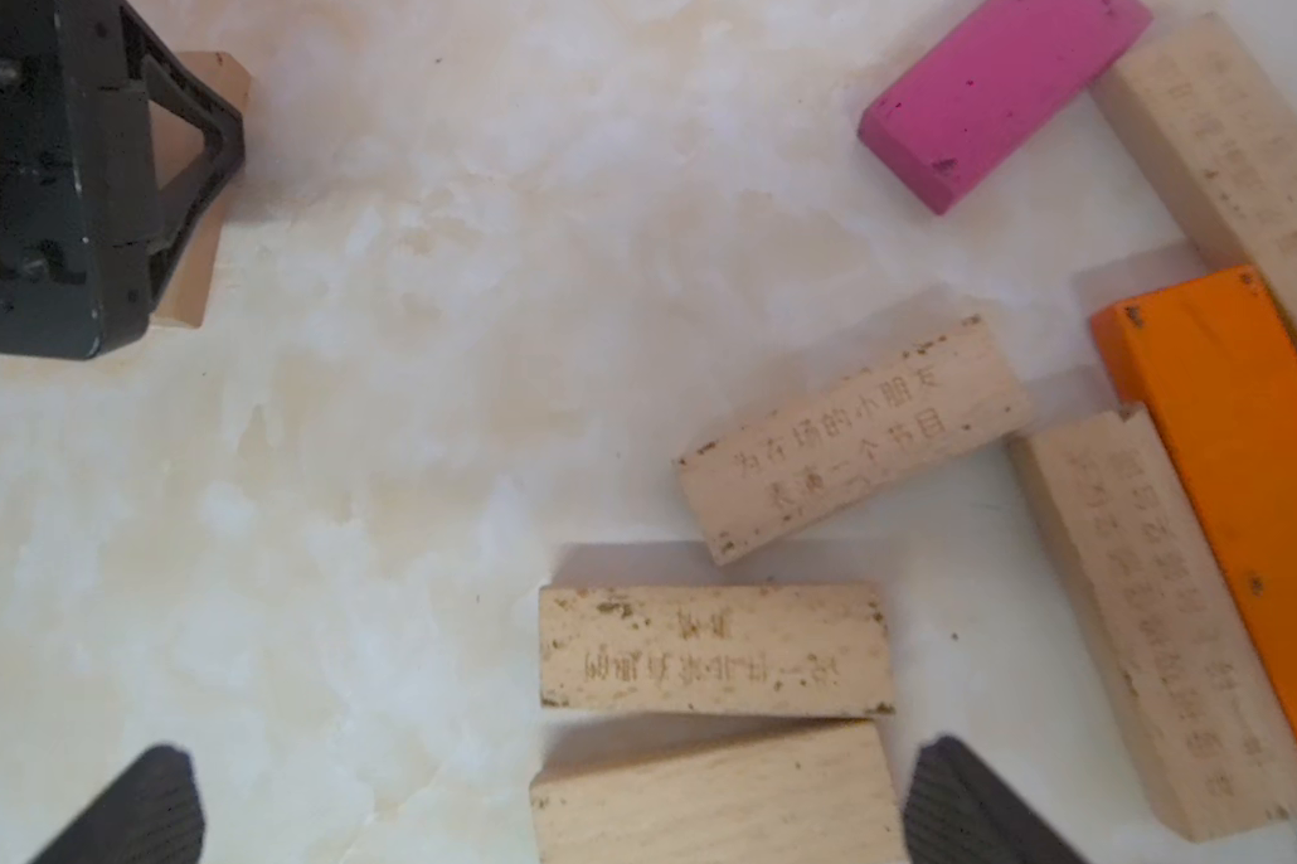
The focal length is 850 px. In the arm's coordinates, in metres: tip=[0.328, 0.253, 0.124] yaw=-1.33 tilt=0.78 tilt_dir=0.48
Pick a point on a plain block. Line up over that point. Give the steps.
Plain block: pixel (714, 818)
Spot straight below the gripper: (643, 693)
Gap right in the picture ≈ 0.014 m
Gap up in the picture ≈ -0.023 m
Picture right, in the arm's axes = (cos(yaw), sin(yaw)) = (cos(-1.33), sin(-1.33)) = (0.238, -0.971)
Picture up, in the arm's axes = (-sin(yaw), cos(yaw)) = (0.971, 0.238)
Move = gap right × picture right + gap up × picture up = 0.014 × (0.238, -0.971) + (-0.023) × (0.971, 0.238) = (-0.019, -0.019) m
New position = tip + move = (0.328, 0.253) + (-0.019, -0.019) = (0.309, 0.234) m
Distance to move = √((-0.019)² + (-0.019)²) = 0.027 m
Lined up before moving (within 0.02 m)? 0.027 ≥ 0.02, so no
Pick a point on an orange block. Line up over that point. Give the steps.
Orange block: pixel (1274, 522)
Spot straight below the gripper: (643, 693)
Gap right in the picture ≈ 0.126 m
Gap up in the picture ≈ 0.033 m
Picture right, in the arm's axes = (cos(yaw), sin(yaw)) = (cos(-1.33), sin(-1.33)) = (0.238, -0.971)
Picture up, in the arm's axes = (-sin(yaw), cos(yaw)) = (0.971, 0.238)
Move = gap right × picture right + gap up × picture up = 0.126 × (0.238, -0.971) + 0.033 × (0.971, 0.238) = (0.062, -0.114) m
New position = tip + move = (0.328, 0.253) + (0.062, -0.114) = (0.390, 0.139) m
Distance to move = √(0.062² + (-0.114)²) = 0.130 m
Lined up before moving (within 0.02 m)? 0.130 ≥ 0.02, so no
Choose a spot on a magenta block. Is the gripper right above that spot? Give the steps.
Magenta block: pixel (1008, 69)
Spot straight below the gripper: (643, 693)
Gap right in the picture ≈ 0.090 m
Gap up in the picture ≈ 0.129 m
Picture right, in the arm's axes = (cos(yaw), sin(yaw)) = (cos(-1.33), sin(-1.33)) = (0.238, -0.971)
Picture up, in the arm's axes = (-sin(yaw), cos(yaw)) = (0.971, 0.238)
Move = gap right × picture right + gap up × picture up = 0.090 × (0.238, -0.971) + 0.129 × (0.971, 0.238) = (0.147, -0.057) m
New position = tip + move = (0.328, 0.253) + (0.147, -0.057) = (0.475, 0.196) m
Distance to move = √(0.147² + (-0.057)²) = 0.158 m
Lined up (within 0.02 m)? 0.158 ≥ 0.02, so no
